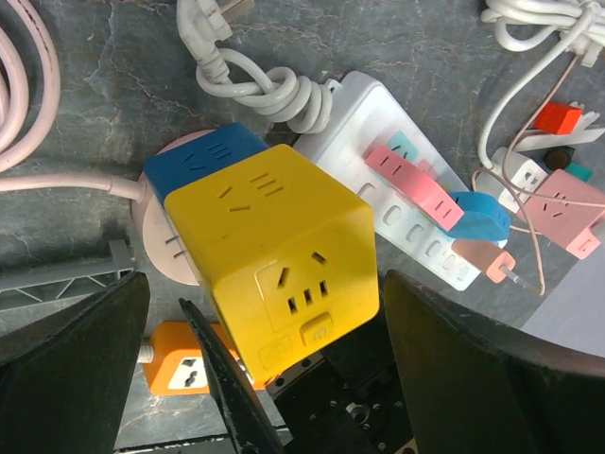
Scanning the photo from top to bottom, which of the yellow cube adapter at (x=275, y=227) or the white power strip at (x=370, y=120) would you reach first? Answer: the white power strip
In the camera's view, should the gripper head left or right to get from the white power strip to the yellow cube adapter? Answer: left
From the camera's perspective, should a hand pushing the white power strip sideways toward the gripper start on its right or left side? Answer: right
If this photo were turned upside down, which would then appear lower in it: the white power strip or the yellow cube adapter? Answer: the white power strip
